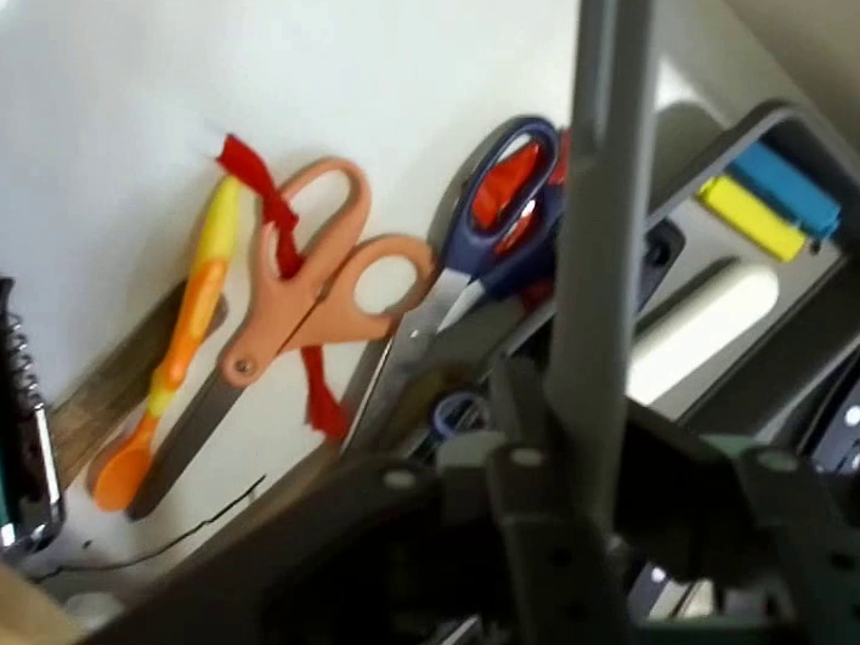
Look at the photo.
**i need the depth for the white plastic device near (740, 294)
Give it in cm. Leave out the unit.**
39.5

